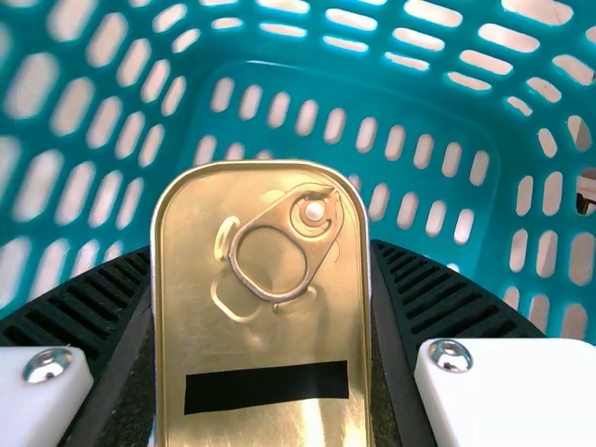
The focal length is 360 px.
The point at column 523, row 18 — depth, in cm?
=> 14.4 centimeters.
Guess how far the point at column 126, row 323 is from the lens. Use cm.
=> 8.4 centimeters.
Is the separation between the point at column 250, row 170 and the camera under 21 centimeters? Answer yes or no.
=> Yes.
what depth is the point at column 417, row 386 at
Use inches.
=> 2.7 inches.
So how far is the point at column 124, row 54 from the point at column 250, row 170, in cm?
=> 10.0 centimeters.
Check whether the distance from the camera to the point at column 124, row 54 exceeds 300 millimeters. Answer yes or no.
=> No.
